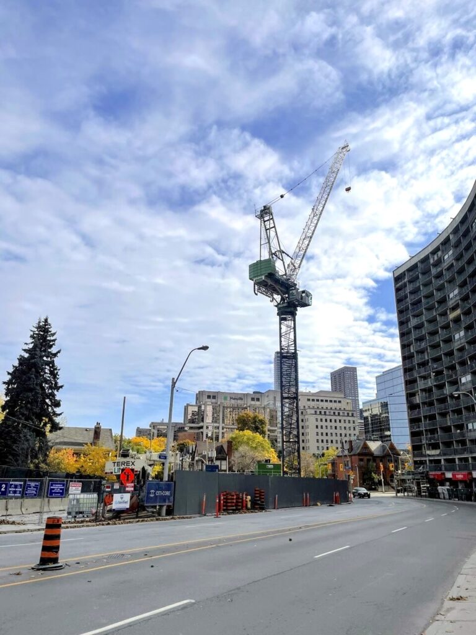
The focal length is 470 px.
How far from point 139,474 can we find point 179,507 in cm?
418

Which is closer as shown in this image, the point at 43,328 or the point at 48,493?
the point at 48,493

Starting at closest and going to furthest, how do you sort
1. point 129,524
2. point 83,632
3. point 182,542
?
point 83,632 < point 182,542 < point 129,524

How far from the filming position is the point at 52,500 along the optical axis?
3161 centimetres

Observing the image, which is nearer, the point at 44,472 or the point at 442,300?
the point at 44,472

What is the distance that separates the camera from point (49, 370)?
50.5m

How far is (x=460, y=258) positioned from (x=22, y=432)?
212 feet

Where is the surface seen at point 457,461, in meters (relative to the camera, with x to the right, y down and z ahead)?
(32.77, 21.56, 70.75)

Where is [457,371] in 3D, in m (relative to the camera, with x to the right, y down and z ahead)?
(33.30, 8.22, 71.69)

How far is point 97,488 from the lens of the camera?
31.3 metres

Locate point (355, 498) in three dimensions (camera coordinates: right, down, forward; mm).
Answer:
(17771, 27336, 71562)

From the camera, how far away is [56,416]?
163ft

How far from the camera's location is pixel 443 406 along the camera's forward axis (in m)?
75.2

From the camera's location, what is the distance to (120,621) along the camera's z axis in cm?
630

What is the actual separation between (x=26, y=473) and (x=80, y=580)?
33.0 meters

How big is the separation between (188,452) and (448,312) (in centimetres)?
4818

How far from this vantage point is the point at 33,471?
38719 millimetres

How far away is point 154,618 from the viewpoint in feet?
21.3

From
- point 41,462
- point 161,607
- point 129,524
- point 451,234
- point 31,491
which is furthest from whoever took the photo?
point 451,234

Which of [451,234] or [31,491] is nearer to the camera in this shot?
[31,491]

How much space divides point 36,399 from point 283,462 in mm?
41914

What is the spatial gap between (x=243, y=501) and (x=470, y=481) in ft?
158

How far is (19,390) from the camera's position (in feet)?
155
